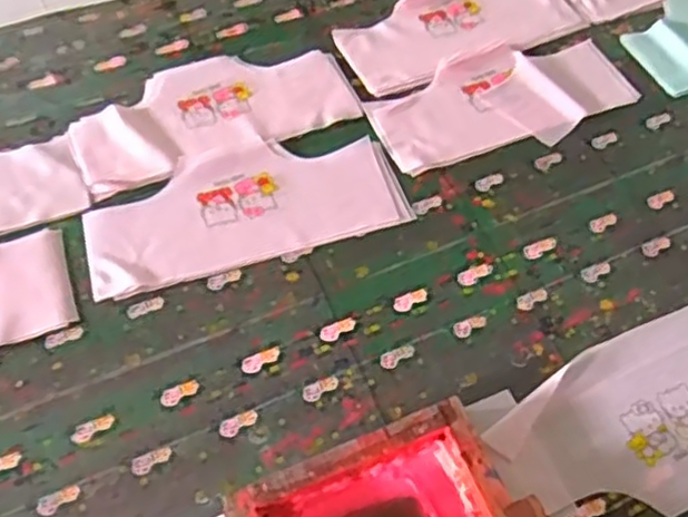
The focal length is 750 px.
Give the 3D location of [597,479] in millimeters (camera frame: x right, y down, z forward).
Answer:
(214, 187, 604)

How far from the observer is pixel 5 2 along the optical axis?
1042 millimetres

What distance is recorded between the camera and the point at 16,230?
0.797 metres

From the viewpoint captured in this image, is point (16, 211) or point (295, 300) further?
point (16, 211)

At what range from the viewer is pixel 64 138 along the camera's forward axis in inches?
34.38

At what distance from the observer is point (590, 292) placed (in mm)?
714

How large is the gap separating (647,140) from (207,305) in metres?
0.517

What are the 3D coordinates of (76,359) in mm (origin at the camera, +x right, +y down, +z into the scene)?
(-244, 94, 713)

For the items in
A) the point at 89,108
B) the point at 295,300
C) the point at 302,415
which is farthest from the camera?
the point at 89,108

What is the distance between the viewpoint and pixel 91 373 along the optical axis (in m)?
0.704

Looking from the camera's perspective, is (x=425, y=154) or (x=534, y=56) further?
(x=534, y=56)

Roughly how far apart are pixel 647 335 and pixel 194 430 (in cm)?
42.4

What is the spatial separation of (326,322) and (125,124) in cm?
34.8

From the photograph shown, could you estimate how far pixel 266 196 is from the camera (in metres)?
0.811

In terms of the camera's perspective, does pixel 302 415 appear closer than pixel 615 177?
Yes

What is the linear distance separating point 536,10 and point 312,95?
33.1 cm

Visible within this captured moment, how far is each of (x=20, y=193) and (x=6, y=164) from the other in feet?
0.166

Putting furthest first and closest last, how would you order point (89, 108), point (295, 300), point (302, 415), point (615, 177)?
point (89, 108), point (615, 177), point (295, 300), point (302, 415)

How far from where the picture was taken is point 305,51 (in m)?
0.944

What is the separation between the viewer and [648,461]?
60.7cm

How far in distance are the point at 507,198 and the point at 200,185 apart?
0.326 meters

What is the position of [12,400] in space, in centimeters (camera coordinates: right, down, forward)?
(-29.0, 12.7, 68.9)

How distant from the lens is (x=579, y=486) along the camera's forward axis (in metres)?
0.603
